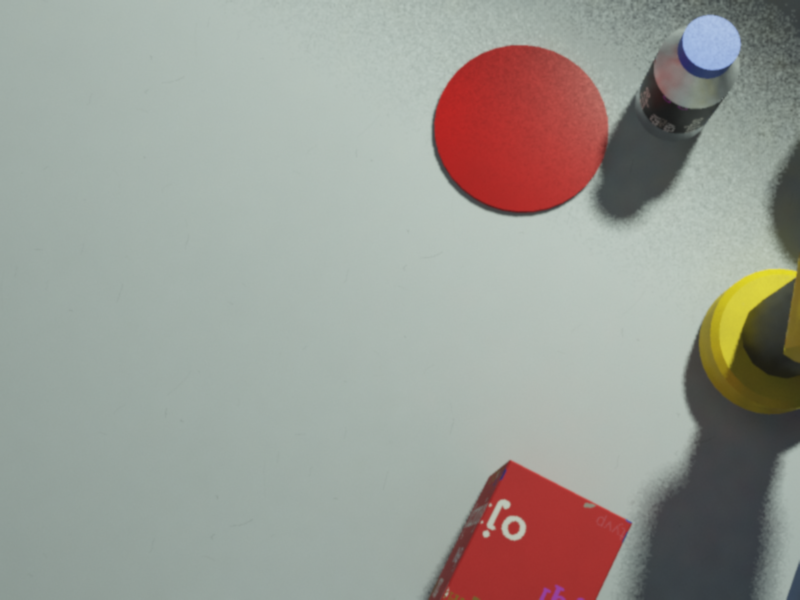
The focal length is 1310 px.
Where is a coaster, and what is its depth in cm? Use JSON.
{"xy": [521, 128], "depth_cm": 76.8}
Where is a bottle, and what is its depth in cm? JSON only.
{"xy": [689, 79], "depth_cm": 69.4}
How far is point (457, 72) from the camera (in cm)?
77.5
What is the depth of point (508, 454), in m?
0.74
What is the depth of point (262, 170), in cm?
76.7
